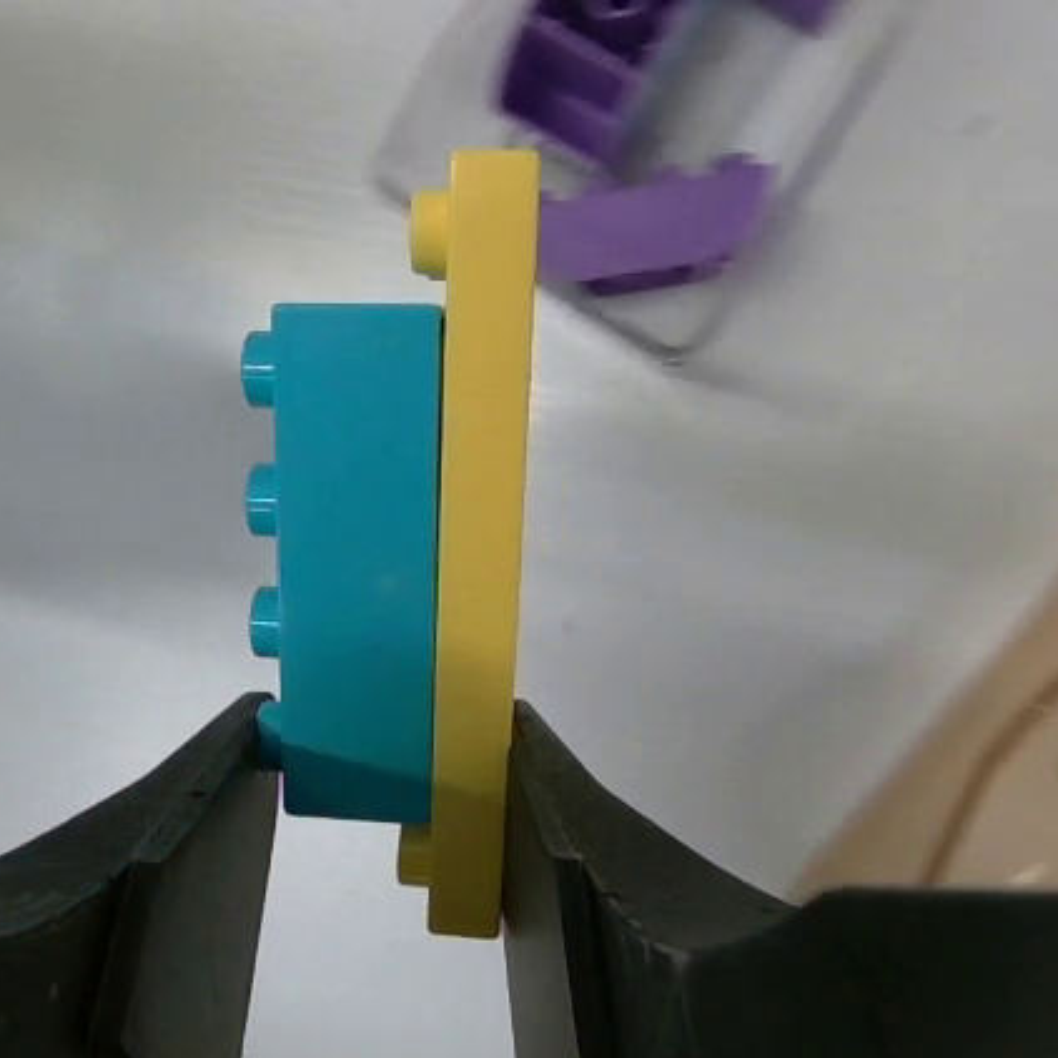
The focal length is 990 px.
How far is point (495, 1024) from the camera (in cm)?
29.7
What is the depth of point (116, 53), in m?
0.281
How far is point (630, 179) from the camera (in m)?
0.257
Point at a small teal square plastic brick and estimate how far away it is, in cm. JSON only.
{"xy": [347, 374], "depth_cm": 10.9}
